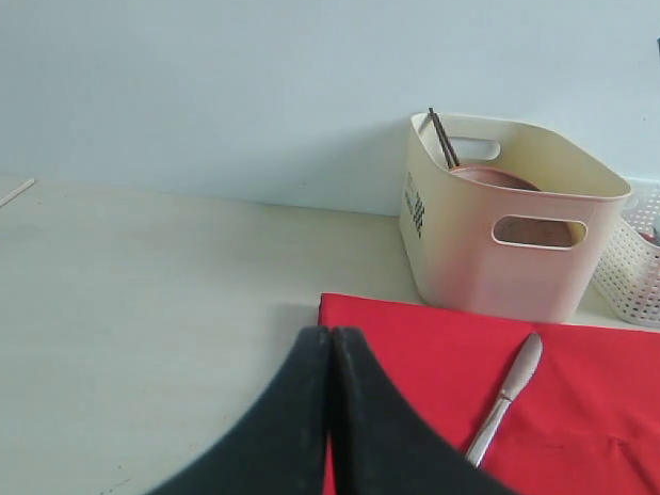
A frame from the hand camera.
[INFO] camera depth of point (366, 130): 618 millimeters
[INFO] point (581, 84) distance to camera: 584 millimeters
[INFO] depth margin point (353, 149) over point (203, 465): 565 millimeters
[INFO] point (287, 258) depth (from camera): 566 millimeters
